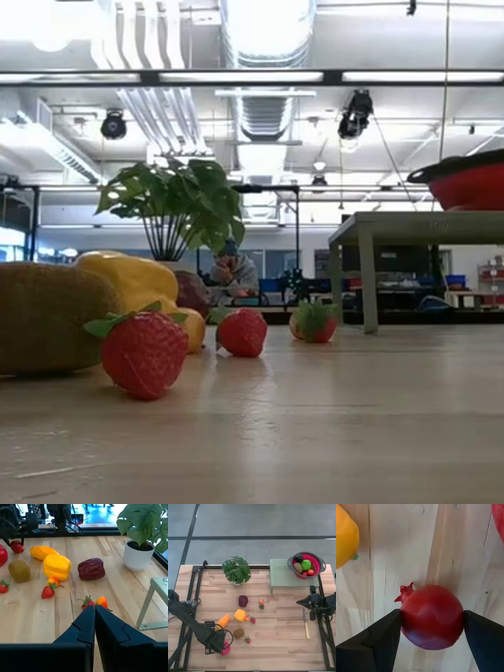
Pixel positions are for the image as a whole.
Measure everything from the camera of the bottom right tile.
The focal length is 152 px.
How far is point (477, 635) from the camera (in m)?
0.084
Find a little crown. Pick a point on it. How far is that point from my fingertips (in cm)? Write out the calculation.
Where the fingertips would meet: at (432, 615), depth ≈ 11.0 cm
Little crown: at (430, 616), depth ≈ 9.5 cm
Ahead = object depth - fingertip depth = 9.5 - 11.0 = -1.5 cm
Right of the fingertips ≈ -0.2 cm
Down from the fingertips ≈ -0.2 cm
Straight-line distance = √(ahead² + right² + down²) = √((-1.5)² + (-0.2)² + (-0.2)²) = 1.5 cm
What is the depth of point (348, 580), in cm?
12.6
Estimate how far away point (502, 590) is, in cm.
12.4
